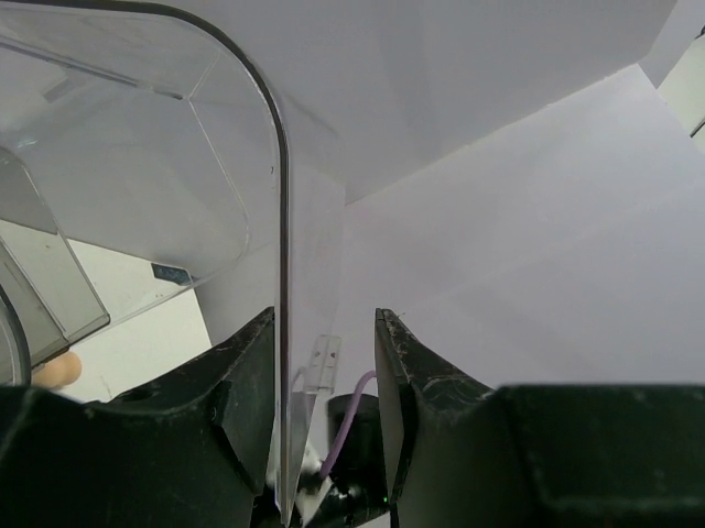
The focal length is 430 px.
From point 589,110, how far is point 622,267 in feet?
0.939

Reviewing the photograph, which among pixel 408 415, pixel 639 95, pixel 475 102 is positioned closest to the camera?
pixel 408 415

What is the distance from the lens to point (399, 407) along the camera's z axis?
0.078 meters

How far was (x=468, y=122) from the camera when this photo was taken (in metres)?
0.737

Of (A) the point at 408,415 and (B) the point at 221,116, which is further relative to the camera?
(B) the point at 221,116

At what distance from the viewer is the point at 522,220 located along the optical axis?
2.509ft

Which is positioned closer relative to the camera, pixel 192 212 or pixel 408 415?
pixel 408 415

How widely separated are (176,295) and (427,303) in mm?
465

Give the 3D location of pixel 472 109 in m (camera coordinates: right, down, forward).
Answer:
(0.209, -0.260, 0.703)

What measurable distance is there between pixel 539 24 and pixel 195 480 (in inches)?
26.84

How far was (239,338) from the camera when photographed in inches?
4.36

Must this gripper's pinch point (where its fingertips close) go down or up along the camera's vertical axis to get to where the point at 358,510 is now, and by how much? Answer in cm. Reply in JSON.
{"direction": "down", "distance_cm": 20.8}

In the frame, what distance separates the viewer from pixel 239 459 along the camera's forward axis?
0.089m

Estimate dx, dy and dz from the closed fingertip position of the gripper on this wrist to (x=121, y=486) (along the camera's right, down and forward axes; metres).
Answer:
(-0.021, 0.009, -0.099)

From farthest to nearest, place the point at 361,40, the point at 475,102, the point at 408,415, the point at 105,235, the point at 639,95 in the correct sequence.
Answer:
the point at 639,95 → the point at 475,102 → the point at 105,235 → the point at 361,40 → the point at 408,415

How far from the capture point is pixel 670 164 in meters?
0.711

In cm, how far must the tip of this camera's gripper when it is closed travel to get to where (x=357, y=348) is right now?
68.2

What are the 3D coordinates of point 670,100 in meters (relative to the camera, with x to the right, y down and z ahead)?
(1.011, -0.520, 1.326)

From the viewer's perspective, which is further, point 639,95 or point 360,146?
point 639,95

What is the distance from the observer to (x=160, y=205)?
62.0 centimetres

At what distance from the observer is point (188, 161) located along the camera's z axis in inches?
21.68

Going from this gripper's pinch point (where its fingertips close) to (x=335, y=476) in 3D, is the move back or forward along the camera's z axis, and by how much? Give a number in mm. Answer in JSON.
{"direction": "forward", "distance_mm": 247}

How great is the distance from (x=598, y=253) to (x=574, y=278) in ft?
0.190

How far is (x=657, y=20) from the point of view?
660 mm

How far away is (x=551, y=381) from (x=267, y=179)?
1.854 ft

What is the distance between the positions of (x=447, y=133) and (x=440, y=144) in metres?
0.028

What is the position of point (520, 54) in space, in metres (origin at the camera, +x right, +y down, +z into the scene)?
(0.253, -0.307, 0.614)
